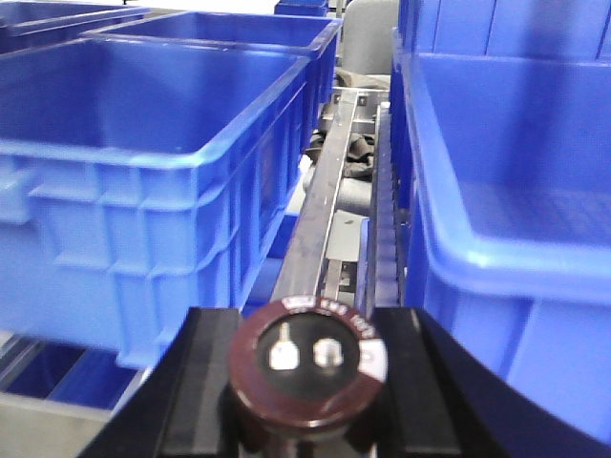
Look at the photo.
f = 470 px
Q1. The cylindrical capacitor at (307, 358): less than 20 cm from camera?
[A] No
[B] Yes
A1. [B]

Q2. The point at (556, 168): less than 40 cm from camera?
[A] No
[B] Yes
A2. [A]

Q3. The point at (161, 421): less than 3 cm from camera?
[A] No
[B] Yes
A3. [A]

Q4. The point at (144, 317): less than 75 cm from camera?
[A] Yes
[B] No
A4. [A]

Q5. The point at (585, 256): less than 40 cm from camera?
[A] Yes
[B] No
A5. [A]

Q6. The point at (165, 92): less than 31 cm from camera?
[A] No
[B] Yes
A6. [A]

